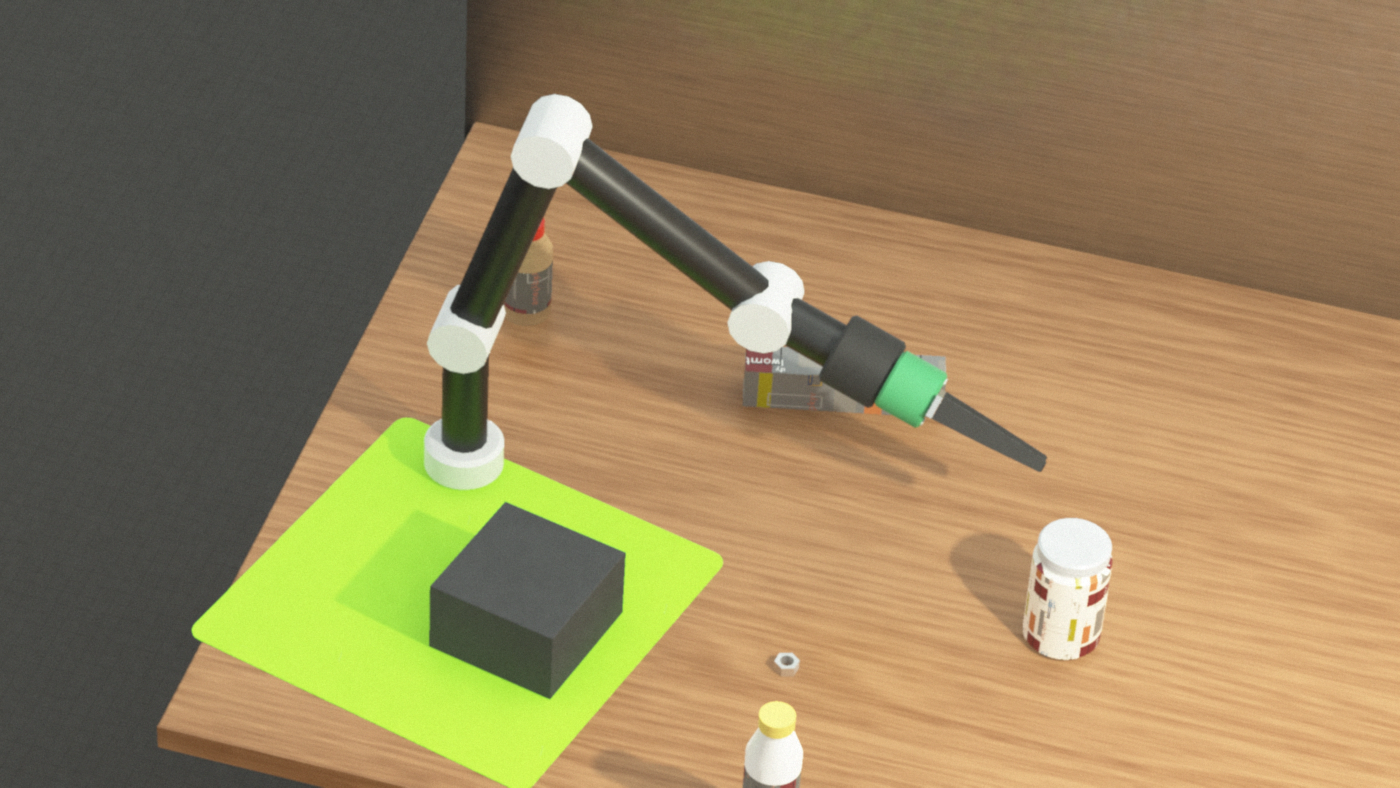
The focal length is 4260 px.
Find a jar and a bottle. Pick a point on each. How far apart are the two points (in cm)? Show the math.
Jar: pixel (1068, 589), depth ≈ 369.7 cm
Bottle: pixel (774, 750), depth ≈ 349.5 cm
Gap across the image ≈ 28.6 cm
Depth gap = 369.7 - 349.5 = 20.2 cm
Total distance = √(gap across the image² + depth gap²) = √(28.6² + 20.2²) = 35.0 cm
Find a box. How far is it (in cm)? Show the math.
Position in the image: (527, 599)
Edge pixels: (449, 565), (604, 633)
Span in the image = √((604 - 449)² + (633 - 565)²) = 169 px
True span ≈ 15.0 cm
Distance = focal length × true span / span in the image = 4260 × 15.0 / 169 = 378.1 cm
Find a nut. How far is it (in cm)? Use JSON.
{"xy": [786, 660], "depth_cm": 373.8}
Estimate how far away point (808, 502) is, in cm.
389.7
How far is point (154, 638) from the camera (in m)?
4.764
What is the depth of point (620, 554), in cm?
372.3
